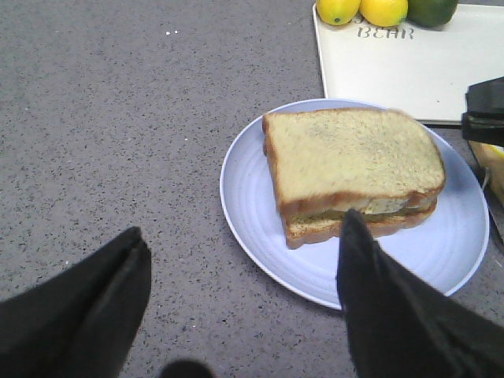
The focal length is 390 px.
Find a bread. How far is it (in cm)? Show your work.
Pixel: (372, 161)
Edges: (273, 181), (440, 157)
Span in pixels = √((440 - 273)² + (181 - 157)²) = 169 px
True span ≈ 14.4 cm
Depth = focal length · true span / span in pixels = 390 · 14.4 / 169 = 33.2 cm
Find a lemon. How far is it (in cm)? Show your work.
Pixel: (340, 16)
Edges: (318, 12), (356, 12)
Span in pixels = 356 - 318 = 38 px
True span ≈ 5.1 cm
Depth = focal length · true span / span in pixels = 390 · 5.1 / 38 = 52.3 cm
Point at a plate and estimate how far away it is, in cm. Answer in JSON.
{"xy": [443, 250], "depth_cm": 32.2}
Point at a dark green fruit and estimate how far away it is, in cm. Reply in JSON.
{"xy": [429, 13], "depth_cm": 53.2}
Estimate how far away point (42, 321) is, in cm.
6.5
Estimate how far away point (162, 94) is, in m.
0.45
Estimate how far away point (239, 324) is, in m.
0.28
